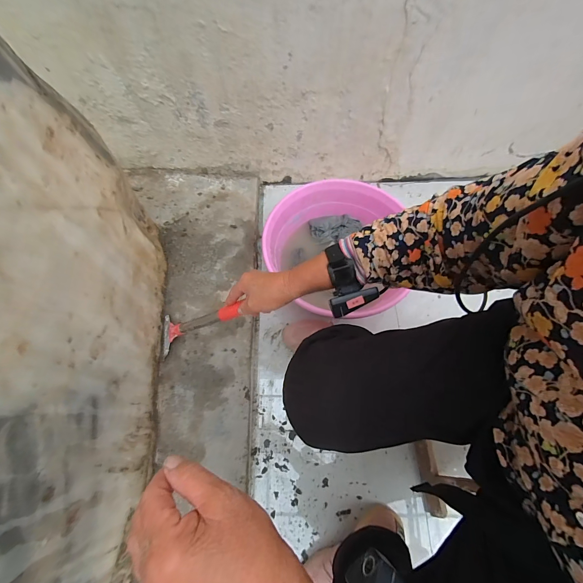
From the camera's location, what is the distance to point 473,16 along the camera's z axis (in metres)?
0.502

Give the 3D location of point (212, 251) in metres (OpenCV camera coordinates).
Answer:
(-0.208, -0.105, 0.753)

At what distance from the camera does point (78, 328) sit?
1.257ft

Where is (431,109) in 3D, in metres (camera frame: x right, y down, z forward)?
(0.317, -0.413, 0.663)

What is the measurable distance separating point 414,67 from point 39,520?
92.1cm

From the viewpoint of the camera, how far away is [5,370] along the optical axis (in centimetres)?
27.7

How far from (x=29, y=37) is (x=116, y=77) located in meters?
0.149

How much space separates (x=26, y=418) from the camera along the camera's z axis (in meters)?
0.309

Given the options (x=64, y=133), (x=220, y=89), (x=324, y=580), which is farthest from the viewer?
(x=220, y=89)

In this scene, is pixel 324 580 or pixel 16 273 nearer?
pixel 16 273

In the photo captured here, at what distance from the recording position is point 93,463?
412mm

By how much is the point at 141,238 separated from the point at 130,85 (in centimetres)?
35.2

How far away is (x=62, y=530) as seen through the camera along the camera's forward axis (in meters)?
0.355

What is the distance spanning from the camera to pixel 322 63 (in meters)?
0.584

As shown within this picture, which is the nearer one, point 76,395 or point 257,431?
point 76,395

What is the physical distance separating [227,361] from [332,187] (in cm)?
49.7

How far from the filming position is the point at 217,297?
2.305 feet

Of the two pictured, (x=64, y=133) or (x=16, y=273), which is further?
(x=64, y=133)

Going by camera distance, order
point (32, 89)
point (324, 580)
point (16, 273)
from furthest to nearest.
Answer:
point (324, 580)
point (32, 89)
point (16, 273)

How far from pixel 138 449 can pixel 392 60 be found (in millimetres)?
880

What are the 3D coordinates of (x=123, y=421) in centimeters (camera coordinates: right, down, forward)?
(-28.5, 21.9, 48.6)

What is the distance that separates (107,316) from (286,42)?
0.593 metres

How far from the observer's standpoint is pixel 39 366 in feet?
1.054
